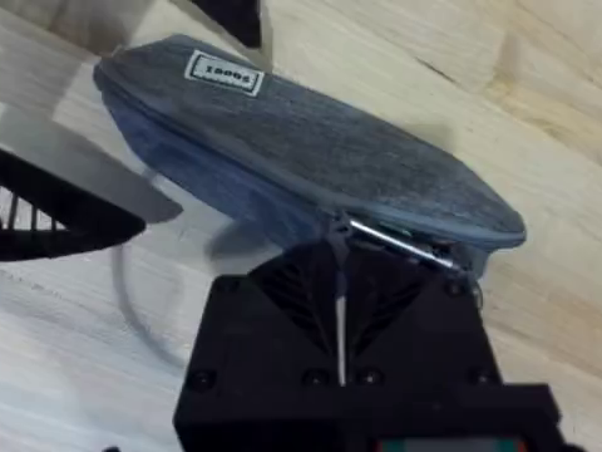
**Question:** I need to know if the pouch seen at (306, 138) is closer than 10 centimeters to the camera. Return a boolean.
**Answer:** false

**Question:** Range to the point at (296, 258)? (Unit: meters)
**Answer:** 0.166 meters.

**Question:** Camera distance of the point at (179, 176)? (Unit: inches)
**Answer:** 9.8 inches, roughly.

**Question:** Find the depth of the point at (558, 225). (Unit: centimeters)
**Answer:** Its depth is about 31.0 centimeters.

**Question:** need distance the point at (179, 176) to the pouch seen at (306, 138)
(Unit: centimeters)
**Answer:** Straight line: 7.5 centimeters.

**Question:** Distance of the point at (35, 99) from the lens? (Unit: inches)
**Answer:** It's 10.7 inches away.

